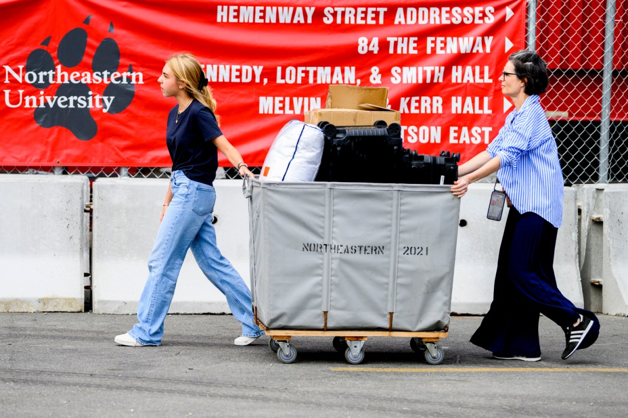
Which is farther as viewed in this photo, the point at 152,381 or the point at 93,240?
the point at 93,240

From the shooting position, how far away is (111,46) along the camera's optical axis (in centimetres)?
1416

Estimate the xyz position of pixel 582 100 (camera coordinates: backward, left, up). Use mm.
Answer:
(-15219, -2361, 956)

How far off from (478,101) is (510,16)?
2.49 feet

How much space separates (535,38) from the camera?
14.6m

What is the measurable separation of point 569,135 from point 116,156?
4120 millimetres

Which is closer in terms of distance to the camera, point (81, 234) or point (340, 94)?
point (340, 94)

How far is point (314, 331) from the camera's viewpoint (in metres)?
10.1

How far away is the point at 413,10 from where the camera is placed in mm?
14477

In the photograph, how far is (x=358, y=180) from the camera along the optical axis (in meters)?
10.1

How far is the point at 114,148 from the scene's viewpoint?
14.2 metres

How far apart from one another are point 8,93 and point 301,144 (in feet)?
15.9

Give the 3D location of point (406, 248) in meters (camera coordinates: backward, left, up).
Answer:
(-10.05, -0.54, -0.23)

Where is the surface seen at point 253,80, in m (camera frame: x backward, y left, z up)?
(-14.37, 0.50, 1.06)

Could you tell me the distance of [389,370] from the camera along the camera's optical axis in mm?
10086

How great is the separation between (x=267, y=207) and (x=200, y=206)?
1155 millimetres

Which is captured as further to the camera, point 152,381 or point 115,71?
point 115,71

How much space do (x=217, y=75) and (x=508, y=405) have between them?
6.37 m

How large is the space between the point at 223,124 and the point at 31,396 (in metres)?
6.05

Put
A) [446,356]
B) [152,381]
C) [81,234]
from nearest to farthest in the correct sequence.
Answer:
[152,381], [446,356], [81,234]

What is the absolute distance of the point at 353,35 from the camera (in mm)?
14430

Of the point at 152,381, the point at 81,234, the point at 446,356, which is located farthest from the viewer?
the point at 81,234

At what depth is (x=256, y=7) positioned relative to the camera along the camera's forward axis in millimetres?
14328
